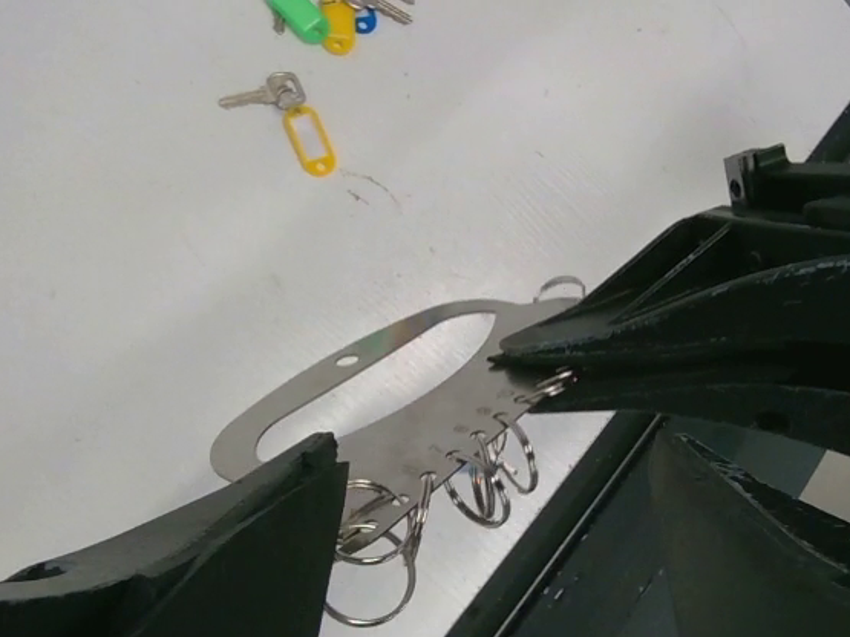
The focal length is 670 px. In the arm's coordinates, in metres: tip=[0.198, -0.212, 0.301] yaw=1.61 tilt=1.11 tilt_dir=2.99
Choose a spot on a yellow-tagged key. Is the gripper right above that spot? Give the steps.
Yellow-tagged key: pixel (337, 39)
Where the gripper would land: (455, 459)
Offset right in the picture ≈ -0.024 m
Offset up in the picture ≈ 0.294 m
Picture right, in the arm's axes = (cos(yaw), sin(yaw)) = (cos(1.61), sin(1.61)) = (-0.039, 0.999)
Picture up, in the arm's axes = (-sin(yaw), cos(yaw)) = (-0.999, -0.039)
Move = offset right × picture right + offset up × picture up = -0.024 × (-0.039, 0.999) + 0.294 × (-0.999, -0.039) = (-0.293, -0.035) m
New position = tip + move = (0.198, -0.212) + (-0.293, -0.035) = (-0.095, -0.247) m
Distance to move = √((-0.293)² + (-0.035)²) = 0.295 m
Lined up (within 0.02 m)? 0.295 ≥ 0.02, so no
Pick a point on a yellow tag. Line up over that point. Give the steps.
Yellow tag: pixel (319, 163)
Where the gripper would land: (455, 459)
Offset right in the picture ≈ -0.030 m
Offset up in the picture ≈ 0.205 m
Picture right, in the arm's axes = (cos(yaw), sin(yaw)) = (cos(1.61), sin(1.61)) = (-0.039, 0.999)
Picture up, in the arm's axes = (-sin(yaw), cos(yaw)) = (-0.999, -0.039)
Move = offset right × picture right + offset up × picture up = -0.030 × (-0.039, 0.999) + 0.205 × (-0.999, -0.039) = (-0.204, -0.038) m
New position = tip + move = (0.198, -0.212) + (-0.204, -0.038) = (-0.006, -0.250) m
Distance to move = √((-0.204)² + (-0.038)²) = 0.208 m
Lined up before moving (within 0.02 m)? 0.208 ≥ 0.02, so no
